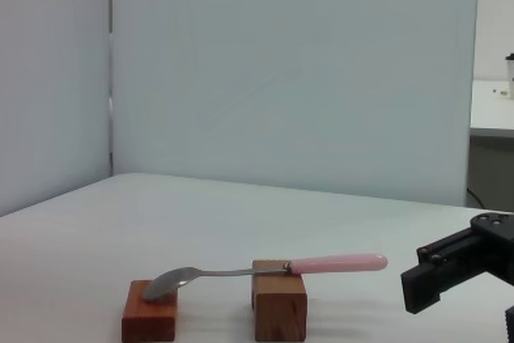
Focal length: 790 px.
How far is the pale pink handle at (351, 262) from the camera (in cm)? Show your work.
True size ≈ 6.3 cm
Opposite edges: (291, 266), (386, 261)
Apparent size = √((386 - 291)² + (266 - 261)²) = 95 px
Distance = focal length · true size / apparent size = 790 · 6.3 / 95 = 52.4 cm
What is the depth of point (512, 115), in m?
2.020
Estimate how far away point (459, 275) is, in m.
0.383
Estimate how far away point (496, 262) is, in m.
0.381
